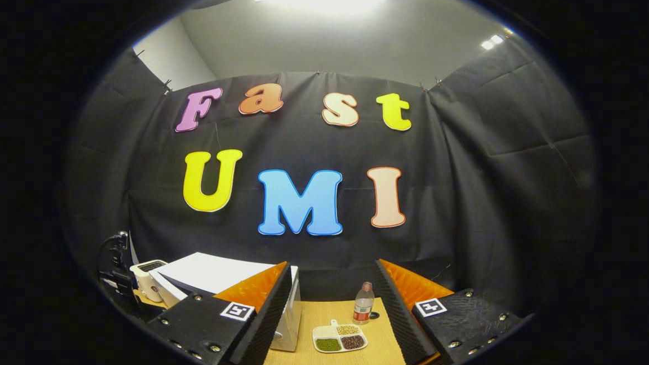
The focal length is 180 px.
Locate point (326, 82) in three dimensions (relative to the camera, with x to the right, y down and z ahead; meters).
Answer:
(0.007, -0.636, 0.850)

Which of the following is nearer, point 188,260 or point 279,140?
point 188,260

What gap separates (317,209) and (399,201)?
0.369 metres

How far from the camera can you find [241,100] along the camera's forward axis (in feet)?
2.518

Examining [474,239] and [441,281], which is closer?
[474,239]

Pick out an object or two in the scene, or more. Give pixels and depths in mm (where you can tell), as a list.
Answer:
- food tray (339,338)
- bottle (363,303): 434 mm

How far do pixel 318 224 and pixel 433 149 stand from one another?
71.0cm

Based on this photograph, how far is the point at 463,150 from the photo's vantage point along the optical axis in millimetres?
657

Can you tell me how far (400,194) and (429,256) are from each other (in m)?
0.380

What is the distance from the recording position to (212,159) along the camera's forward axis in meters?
0.698

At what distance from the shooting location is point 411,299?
77 mm

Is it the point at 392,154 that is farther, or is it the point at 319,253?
the point at 392,154

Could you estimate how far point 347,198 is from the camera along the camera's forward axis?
0.745 metres

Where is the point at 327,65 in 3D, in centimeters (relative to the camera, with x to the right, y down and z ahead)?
(2.4, -153.5, 164.4)

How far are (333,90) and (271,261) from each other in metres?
0.992

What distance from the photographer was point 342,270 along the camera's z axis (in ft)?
2.235

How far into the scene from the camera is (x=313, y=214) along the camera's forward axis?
2.357 ft

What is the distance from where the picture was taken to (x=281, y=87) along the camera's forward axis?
0.807m
